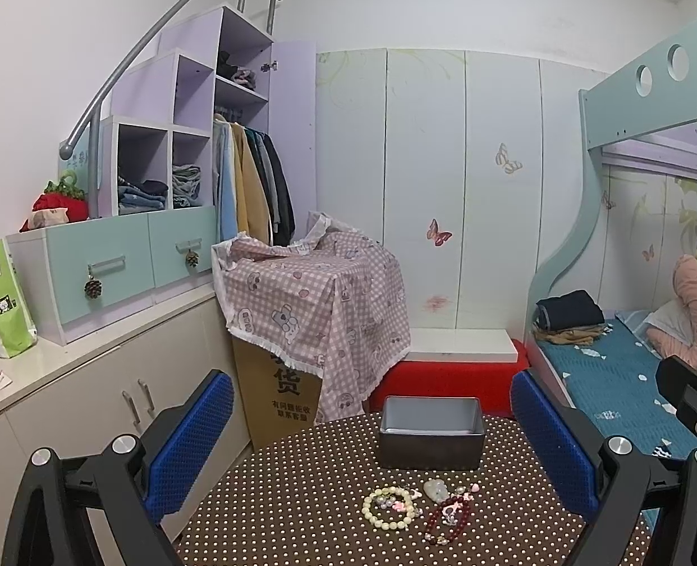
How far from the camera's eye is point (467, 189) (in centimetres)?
159.9

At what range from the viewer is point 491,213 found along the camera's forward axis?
1595mm

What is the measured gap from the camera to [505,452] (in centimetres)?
43.8

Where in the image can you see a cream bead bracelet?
(388, 509)

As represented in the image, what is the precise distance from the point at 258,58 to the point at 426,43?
91.0cm

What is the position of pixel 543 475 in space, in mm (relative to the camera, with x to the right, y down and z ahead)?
(265, 272, 373)

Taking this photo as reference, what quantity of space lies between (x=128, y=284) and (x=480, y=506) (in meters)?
1.013

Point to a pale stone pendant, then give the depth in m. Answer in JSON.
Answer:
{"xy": [436, 487], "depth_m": 0.382}

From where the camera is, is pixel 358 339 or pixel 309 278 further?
pixel 358 339

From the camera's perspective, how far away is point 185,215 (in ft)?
3.669

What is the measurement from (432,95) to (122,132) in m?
1.402

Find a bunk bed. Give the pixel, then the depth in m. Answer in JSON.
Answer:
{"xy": [648, 378], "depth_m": 0.945}

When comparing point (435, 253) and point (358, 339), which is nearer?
point (358, 339)

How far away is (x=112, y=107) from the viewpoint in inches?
40.88

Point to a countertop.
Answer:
(37, 377)

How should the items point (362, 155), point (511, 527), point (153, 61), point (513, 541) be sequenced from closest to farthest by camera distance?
1. point (513, 541)
2. point (511, 527)
3. point (153, 61)
4. point (362, 155)

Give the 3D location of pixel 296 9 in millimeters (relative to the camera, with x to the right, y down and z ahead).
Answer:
(-341, -1591, 1556)

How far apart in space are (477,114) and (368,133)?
55.9cm

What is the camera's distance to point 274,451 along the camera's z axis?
0.483 meters

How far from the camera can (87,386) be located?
0.626m

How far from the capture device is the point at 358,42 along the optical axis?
5.059 ft

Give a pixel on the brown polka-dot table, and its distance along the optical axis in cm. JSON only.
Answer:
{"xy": [317, 562], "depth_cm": 28.7}

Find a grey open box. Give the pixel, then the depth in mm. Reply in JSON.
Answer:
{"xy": [431, 433], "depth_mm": 417}
